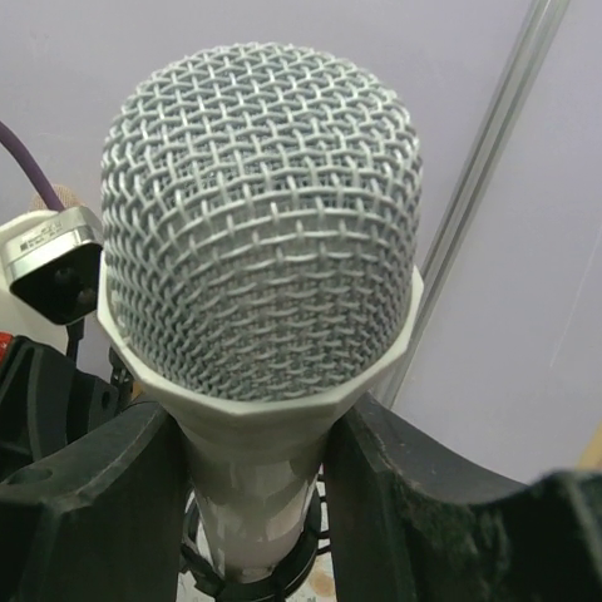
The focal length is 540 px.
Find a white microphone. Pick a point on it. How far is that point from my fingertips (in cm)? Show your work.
Where the fingertips would meet: at (255, 374), depth ~ 14.9 cm
White microphone: at (262, 166), depth ~ 6.3 cm
Ahead = object depth - fingertip depth = 6.3 - 14.9 = -8.6 cm
Right of the fingertips ~ 0.1 cm
Down from the fingertips ~ -3.5 cm
Distance = sqrt(ahead**2 + right**2 + down**2) = sqrt((-8.6)**2 + 0.1**2 + (-3.5)**2) = 9.3 cm
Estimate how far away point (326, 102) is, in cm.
6.8
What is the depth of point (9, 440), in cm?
19.2
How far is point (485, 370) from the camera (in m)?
0.72
